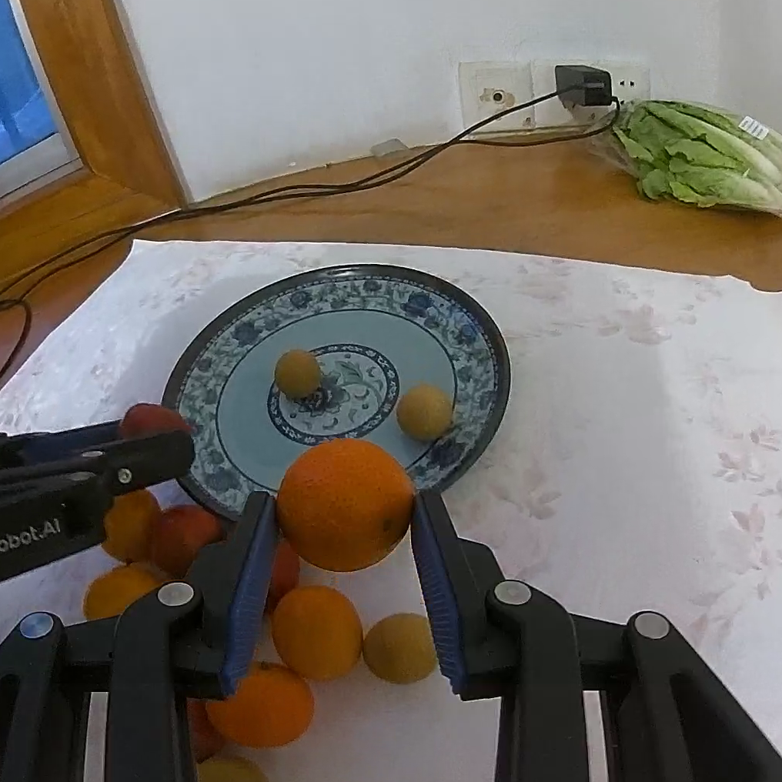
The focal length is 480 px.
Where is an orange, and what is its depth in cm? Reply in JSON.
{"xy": [344, 499], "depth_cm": 11.0}
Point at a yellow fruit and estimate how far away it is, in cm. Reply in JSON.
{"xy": [425, 409], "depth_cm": 19.9}
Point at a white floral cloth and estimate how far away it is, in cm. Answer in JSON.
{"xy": [682, 457], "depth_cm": 17.4}
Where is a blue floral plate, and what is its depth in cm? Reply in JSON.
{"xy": [382, 329], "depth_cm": 26.4}
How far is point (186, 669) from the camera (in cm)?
6.2
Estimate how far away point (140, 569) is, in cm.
17.0
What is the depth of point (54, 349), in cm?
33.4
